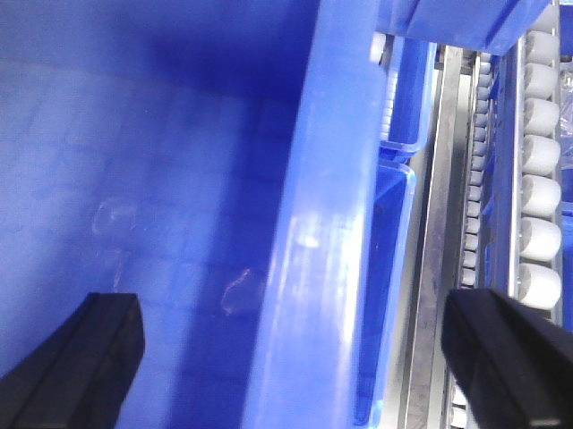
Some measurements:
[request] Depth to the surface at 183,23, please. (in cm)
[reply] Around 25.9 cm.
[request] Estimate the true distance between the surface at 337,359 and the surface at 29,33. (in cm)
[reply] It's about 29.2 cm.
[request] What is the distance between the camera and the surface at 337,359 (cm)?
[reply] Maybe 11.0 cm.
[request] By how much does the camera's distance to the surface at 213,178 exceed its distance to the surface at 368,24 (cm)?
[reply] About 13.1 cm.
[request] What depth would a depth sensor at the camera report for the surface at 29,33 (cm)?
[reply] It's 28.8 cm away.
